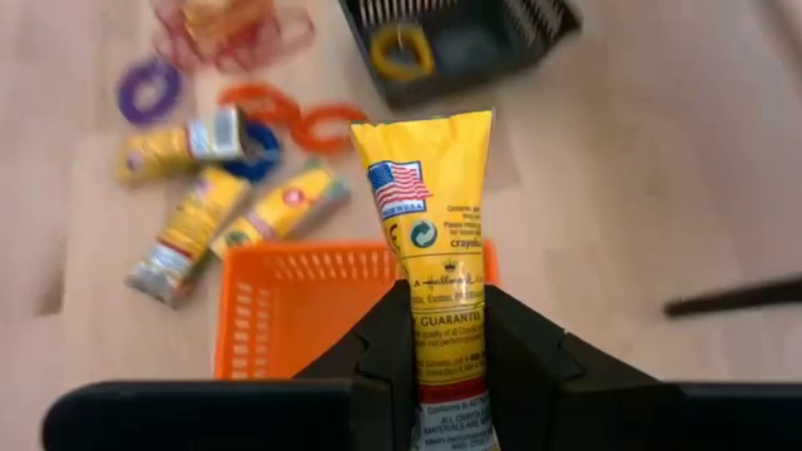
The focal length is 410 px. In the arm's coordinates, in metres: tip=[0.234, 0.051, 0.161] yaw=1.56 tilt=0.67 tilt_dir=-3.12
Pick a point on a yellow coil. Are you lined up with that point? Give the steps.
Yellow coil: at (404, 46)
Going straight down, the gripper lands at: (442, 296)
Error right in the picture: about -0.014 m
Error up in the picture: about 0.226 m
Picture right, in the arm's axes = (cos(yaw), sin(yaw)) = (cos(1.56), sin(1.56)) = (0.011, 1.000)
Picture up, in the arm's axes = (-sin(yaw), cos(yaw)) = (-1.000, 0.011)
Move = error right * picture right + error up * picture up = -0.014 * (0.011, 1.000) + 0.226 * (-1.000, 0.011) = (-0.226, -0.012) m
Goal = tip + move = (0.234, 0.051) + (-0.226, -0.012) = (0.008, 0.039) m
Distance to move = sqrt((-0.226)^2 + (-0.012)^2) = 0.226 m
Lined up (within 0.02 m)? 0.226 >= 0.02, so no
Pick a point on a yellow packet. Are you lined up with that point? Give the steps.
Yellow packet: at (431, 214)
Going straight down, the gripper lands at: (442, 296)
Error right in the picture: about -0.004 m
Error up in the picture: about 0.015 m
Picture right, in the arm's axes = (cos(yaw), sin(yaw)) = (cos(1.56), sin(1.56)) = (0.011, 1.000)
Picture up, in the arm's axes = (-sin(yaw), cos(yaw)) = (-1.000, 0.011)
Move = error right * picture right + error up * picture up = -0.004 * (0.011, 1.000) + 0.015 * (-1.000, 0.011) = (-0.015, -0.004) m
Goal = tip + move = (0.234, 0.051) + (-0.015, -0.004) = (0.219, 0.047) m
Distance to move = sqrt((-0.015)^2 + (-0.004)^2) = 0.016 m
Lined up (within 0.02 m)? 0.016 < 0.02, so yes
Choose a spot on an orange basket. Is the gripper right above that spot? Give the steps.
Orange basket: at (301, 312)
Going straight down, the gripper lands at: (442, 296)
Error right in the picture: about -0.083 m
Error up in the picture: about 0.013 m, ignoring height (the point only appears below the landing spot because of the viewpoint)
Picture right, in the arm's axes = (cos(yaw), sin(yaw)) = (cos(1.56), sin(1.56)) = (0.011, 1.000)
Picture up, in the arm's axes = (-sin(yaw), cos(yaw)) = (-1.000, 0.011)
Move = error right * picture right + error up * picture up = -0.083 * (0.011, 1.000) + 0.013 * (-1.000, 0.011) = (-0.014, -0.083) m
Goal = tip + move = (0.234, 0.051) + (-0.014, -0.083) = (0.220, -0.032) m
Distance to move = sqrt((-0.014)^2 + (-0.083)^2) = 0.084 m
Lined up (within 0.02 m)? 0.084 >= 0.02, so no
